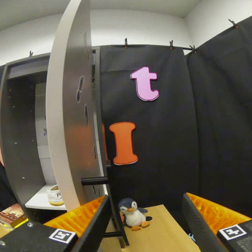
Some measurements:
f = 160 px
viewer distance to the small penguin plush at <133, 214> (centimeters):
68.7
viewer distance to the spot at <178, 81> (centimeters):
104.5
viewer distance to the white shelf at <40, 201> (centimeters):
46.6
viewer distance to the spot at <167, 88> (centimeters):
105.3
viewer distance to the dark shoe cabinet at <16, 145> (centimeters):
51.4
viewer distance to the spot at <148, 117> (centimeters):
102.5
